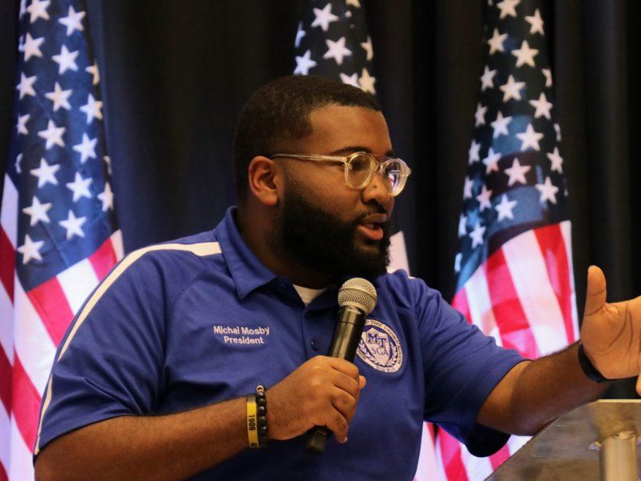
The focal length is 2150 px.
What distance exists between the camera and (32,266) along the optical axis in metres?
6.42

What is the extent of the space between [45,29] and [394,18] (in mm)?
1470

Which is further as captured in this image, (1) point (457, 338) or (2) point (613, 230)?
(2) point (613, 230)

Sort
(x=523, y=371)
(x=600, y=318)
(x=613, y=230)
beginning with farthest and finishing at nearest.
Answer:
(x=613, y=230), (x=523, y=371), (x=600, y=318)

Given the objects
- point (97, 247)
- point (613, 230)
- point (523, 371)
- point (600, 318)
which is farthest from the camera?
point (613, 230)

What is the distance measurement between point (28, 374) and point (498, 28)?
7.90 feet

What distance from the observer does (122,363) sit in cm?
406

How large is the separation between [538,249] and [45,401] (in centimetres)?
346

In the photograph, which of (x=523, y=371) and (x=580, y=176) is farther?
(x=580, y=176)

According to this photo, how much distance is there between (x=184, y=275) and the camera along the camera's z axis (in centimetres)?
446

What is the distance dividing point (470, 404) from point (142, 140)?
268cm

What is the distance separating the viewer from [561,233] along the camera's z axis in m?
7.33

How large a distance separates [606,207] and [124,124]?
6.06ft

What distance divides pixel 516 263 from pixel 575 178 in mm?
840

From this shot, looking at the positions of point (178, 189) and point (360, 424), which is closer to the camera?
point (360, 424)

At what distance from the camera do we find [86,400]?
13.0 feet

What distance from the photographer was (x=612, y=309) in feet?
12.6

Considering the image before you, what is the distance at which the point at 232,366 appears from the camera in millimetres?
4213

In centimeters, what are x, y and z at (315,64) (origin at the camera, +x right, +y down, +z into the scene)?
(-2, -58, 709)

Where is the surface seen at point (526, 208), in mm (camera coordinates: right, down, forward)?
(702, -109, 7295)

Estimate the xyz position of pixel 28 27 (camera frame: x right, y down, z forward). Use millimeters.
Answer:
(-909, -665, 6722)

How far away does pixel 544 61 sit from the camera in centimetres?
758

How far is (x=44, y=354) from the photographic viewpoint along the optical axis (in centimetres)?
629
